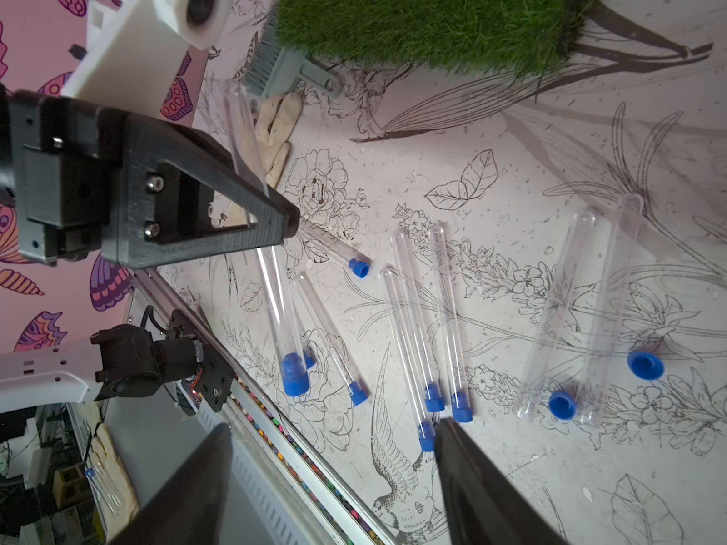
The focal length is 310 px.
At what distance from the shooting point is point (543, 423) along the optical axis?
25.0 centimetres

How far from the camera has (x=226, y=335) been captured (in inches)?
18.42

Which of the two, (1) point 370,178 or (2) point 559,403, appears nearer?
(2) point 559,403

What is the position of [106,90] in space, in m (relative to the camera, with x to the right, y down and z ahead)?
(-0.118, -0.078, 0.128)

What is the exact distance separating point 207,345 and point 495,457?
1.387 ft

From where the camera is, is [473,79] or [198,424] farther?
[198,424]

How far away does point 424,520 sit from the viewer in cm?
29.4

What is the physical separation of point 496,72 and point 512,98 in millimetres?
29

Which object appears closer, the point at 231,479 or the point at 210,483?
the point at 210,483

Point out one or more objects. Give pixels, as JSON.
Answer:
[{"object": "held tube", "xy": [243, 131]}]

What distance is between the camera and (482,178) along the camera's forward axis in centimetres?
28.0

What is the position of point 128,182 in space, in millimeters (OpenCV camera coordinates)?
(-105, -38, 127)

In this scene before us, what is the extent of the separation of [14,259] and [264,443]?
1.823 feet

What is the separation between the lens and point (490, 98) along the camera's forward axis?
28.0cm

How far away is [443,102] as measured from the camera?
302 mm

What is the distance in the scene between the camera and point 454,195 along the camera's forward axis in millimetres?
292

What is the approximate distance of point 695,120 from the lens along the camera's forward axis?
21.6cm

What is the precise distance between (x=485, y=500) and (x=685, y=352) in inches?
8.86
